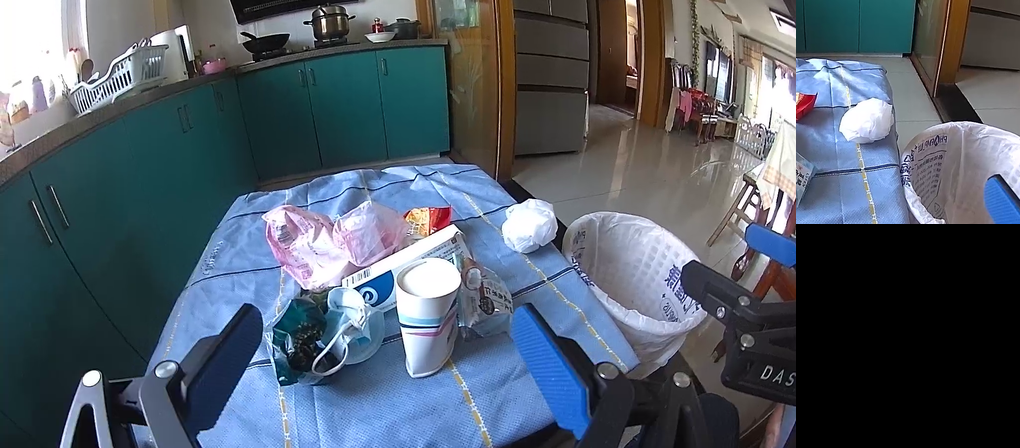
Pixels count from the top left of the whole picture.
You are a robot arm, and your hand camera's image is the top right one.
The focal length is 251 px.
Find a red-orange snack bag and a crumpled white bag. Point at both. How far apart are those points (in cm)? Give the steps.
Red-orange snack bag: at (798, 104), depth ≈ 42.2 cm
Crumpled white bag: at (867, 120), depth ≈ 36.5 cm
Gap across the image ≈ 12.8 cm
Depth gap = 42.2 − 36.5 = 5.7 cm
Straight-line distance = √(gap across the image² + depth gap²) = √(12.8² + 5.7²) = 14.0 cm
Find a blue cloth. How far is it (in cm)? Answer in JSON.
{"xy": [837, 210], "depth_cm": 28.2}
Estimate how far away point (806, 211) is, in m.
0.275
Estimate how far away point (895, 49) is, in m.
1.981
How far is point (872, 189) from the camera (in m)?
0.315
